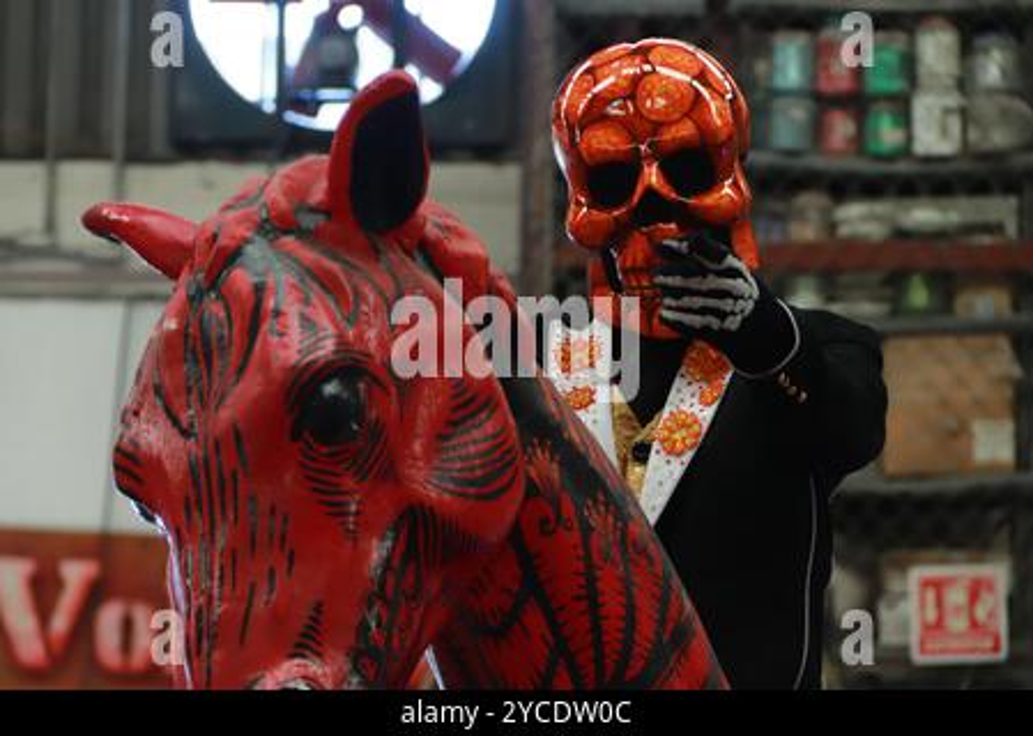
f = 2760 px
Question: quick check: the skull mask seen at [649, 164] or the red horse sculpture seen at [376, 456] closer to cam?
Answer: the red horse sculpture

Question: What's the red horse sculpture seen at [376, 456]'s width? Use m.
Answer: approx. 0.63 m

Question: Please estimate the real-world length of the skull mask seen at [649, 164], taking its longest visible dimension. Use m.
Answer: approx. 0.36 m

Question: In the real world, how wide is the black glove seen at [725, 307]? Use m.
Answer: approx. 0.10 m

